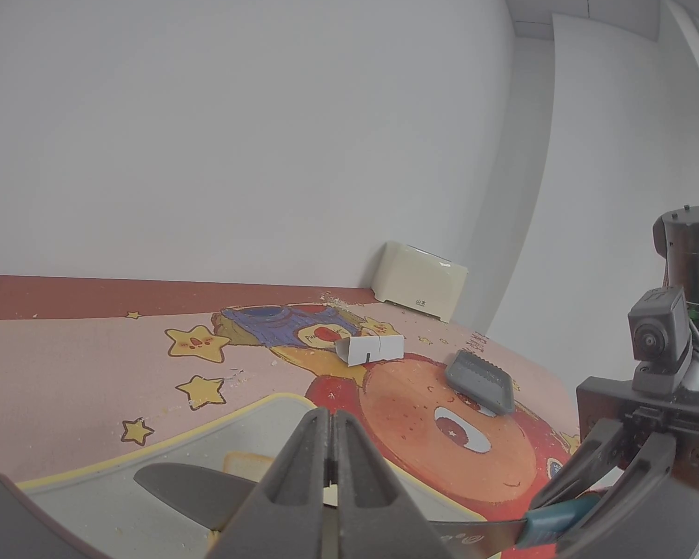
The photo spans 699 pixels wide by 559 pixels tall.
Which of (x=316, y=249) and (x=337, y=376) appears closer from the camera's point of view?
(x=337, y=376)

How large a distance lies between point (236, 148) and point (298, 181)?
0.127m

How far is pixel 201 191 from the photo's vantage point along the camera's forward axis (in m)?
0.287

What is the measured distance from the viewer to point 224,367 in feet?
0.602

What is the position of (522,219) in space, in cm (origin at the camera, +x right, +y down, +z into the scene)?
(82.1, -28.8, 101.7)

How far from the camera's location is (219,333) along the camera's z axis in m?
0.229

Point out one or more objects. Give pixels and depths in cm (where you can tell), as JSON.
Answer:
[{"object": "toaster", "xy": [419, 280], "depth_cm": 62.0}, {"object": "blade", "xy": [183, 489]}, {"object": "bread", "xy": [249, 466], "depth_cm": 10.8}]

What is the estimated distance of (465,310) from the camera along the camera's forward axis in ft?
3.769

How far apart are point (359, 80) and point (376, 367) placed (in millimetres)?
525

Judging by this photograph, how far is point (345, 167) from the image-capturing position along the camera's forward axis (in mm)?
476

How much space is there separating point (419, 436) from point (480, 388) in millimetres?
177

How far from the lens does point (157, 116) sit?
20.7 centimetres

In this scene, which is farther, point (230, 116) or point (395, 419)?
point (230, 116)

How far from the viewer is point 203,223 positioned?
1.002 feet

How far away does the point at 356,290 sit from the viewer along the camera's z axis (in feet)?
2.089

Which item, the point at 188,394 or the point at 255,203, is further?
the point at 255,203

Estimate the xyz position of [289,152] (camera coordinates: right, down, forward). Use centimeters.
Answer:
(-9.6, -21.1, 36.9)

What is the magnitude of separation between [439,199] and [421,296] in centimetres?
39.1
